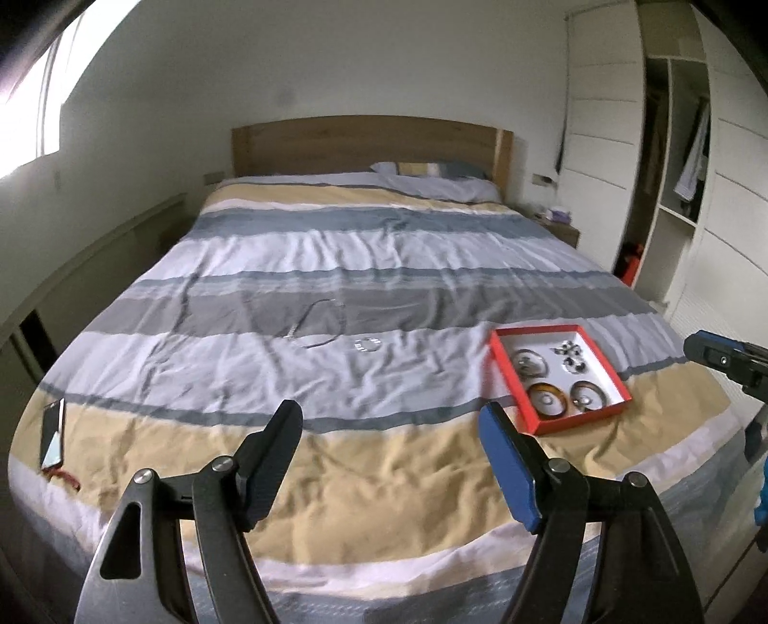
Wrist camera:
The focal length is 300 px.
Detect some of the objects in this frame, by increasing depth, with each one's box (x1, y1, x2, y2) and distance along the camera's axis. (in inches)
1. brown bangle: [570, 380, 608, 412]; 15.6 in
2. brown bangle: [527, 382, 569, 419]; 16.3 in
3. red jewelry box: [490, 324, 632, 435]; 16.3 in
4. striped pillow: [371, 161, 487, 180]; 63.9 in
5. wooden nightstand: [532, 216, 580, 248]; 66.9 in

